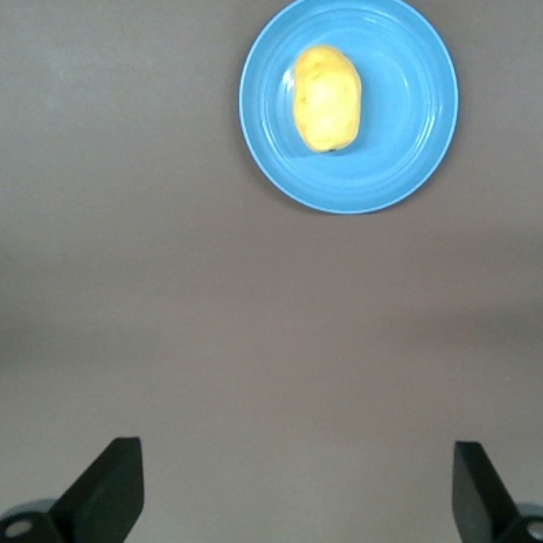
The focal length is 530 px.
Suppose the planner mirrors the frame horizontally. Which side, left or right, holds the plate at pixel (398, 54)?
a) right b) left
=> b)
In a top-bottom mirrored copy of this photo, which side shows the plate at pixel (398, 54), right or left?
a) right b) left
=> a)
